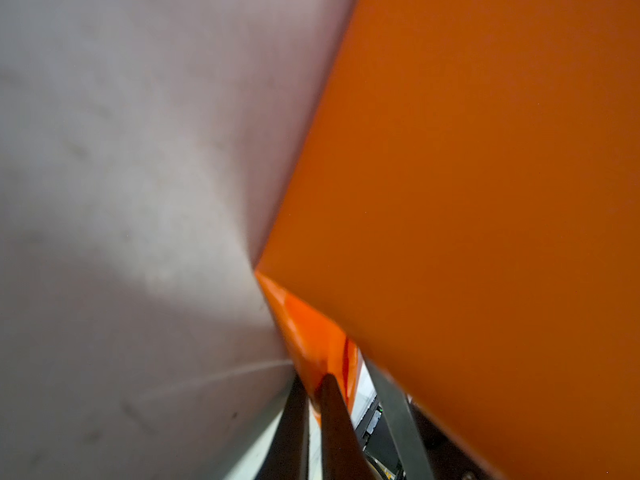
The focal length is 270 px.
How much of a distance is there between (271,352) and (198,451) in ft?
0.08

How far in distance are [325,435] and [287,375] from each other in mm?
21

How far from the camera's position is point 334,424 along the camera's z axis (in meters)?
0.07

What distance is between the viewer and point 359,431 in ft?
1.29

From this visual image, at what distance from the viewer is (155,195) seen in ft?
0.11

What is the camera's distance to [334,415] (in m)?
0.07

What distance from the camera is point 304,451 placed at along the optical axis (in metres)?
0.07

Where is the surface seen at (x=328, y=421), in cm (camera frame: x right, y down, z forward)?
(0.2, 4.5, 7.2)

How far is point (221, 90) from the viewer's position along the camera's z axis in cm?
3.5

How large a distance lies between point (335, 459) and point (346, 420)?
0.01m

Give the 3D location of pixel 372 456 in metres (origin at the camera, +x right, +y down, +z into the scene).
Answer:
(0.078, 0.302, 0.408)

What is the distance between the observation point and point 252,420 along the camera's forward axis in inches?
2.97

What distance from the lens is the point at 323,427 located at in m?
0.07

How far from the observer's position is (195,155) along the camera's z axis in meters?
0.04

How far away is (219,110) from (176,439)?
5.5 cm

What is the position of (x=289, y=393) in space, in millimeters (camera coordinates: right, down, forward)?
(-10, 49, 92)
